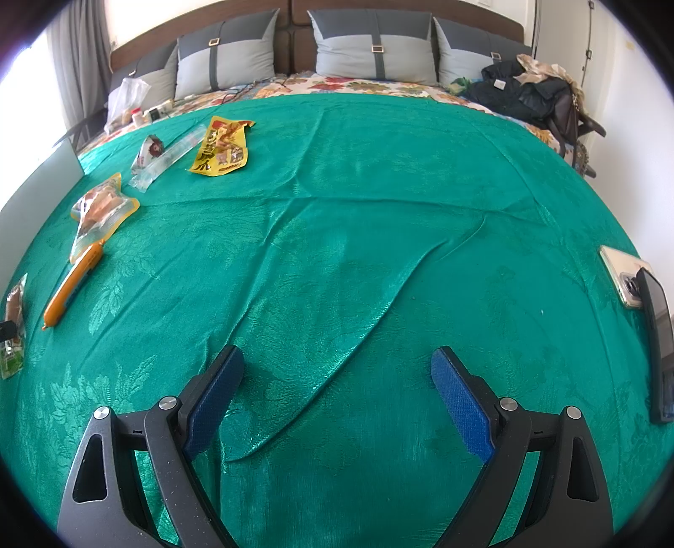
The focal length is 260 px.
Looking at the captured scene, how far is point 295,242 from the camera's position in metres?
0.164

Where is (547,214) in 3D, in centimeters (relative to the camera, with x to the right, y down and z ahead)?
(21.3, -6.4, 18.7)

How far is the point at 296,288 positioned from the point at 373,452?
93 mm

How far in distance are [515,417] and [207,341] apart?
0.140 metres

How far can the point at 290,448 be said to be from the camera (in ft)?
0.304

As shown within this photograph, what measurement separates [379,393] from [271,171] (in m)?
0.205

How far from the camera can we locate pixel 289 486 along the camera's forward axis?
82 millimetres

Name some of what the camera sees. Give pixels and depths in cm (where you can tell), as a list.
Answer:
- yellow wrapper [223, 148]: 24.1 cm
- yellow-edged clear pack [99, 211]
- orange sausage [74, 285]

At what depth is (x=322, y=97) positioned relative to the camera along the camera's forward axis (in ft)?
1.313

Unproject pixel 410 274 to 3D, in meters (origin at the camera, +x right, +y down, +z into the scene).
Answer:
(0.045, -0.003, 0.146)

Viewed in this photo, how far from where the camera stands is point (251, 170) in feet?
0.740

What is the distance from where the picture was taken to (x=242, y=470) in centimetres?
8.5

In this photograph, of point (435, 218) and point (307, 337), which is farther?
point (435, 218)

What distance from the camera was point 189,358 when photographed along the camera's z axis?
0.117 m

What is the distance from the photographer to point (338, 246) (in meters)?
0.161

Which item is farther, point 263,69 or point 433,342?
point 263,69

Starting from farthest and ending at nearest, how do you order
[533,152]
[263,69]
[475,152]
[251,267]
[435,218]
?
[263,69], [533,152], [475,152], [435,218], [251,267]

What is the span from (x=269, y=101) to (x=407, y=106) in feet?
0.846
